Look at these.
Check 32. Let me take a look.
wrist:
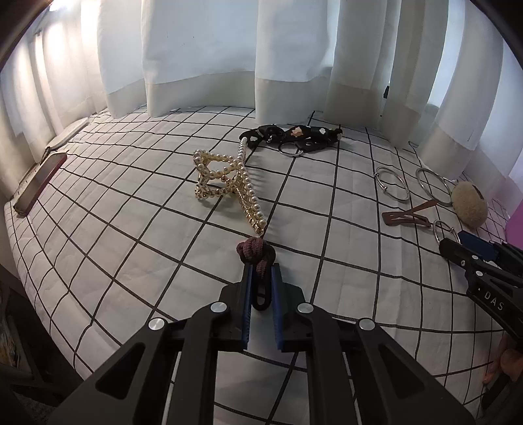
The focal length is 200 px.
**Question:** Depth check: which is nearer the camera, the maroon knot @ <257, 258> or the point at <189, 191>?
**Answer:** The maroon knot @ <257, 258>

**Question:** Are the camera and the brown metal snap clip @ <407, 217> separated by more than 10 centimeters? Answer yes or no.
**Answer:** Yes

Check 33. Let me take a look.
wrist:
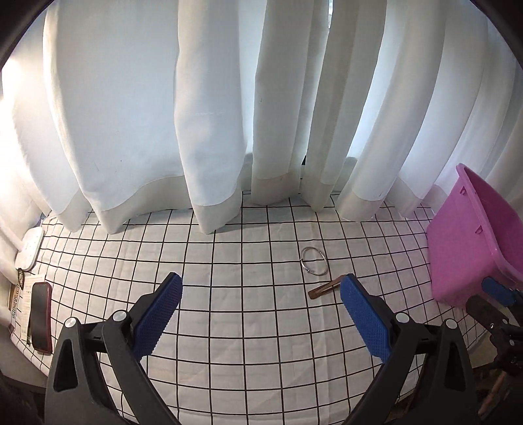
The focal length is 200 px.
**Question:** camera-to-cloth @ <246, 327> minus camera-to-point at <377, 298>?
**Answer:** 16.8 centimeters

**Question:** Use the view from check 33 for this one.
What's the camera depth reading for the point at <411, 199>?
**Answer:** 34.4 centimeters

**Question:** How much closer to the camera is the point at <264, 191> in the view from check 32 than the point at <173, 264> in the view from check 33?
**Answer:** 12.1 centimeters

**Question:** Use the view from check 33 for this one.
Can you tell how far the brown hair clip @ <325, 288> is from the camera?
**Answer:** 27.9 centimeters

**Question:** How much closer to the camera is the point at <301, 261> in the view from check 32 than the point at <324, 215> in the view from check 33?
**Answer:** 24.0 centimeters

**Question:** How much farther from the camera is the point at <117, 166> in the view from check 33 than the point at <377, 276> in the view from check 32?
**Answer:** 12.5 centimeters

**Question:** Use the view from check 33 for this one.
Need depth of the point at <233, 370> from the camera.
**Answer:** 20.6 centimeters

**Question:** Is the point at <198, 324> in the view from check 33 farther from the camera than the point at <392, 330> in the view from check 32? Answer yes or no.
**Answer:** Yes

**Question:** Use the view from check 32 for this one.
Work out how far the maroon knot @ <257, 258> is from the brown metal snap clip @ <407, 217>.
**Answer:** 15.1 centimeters

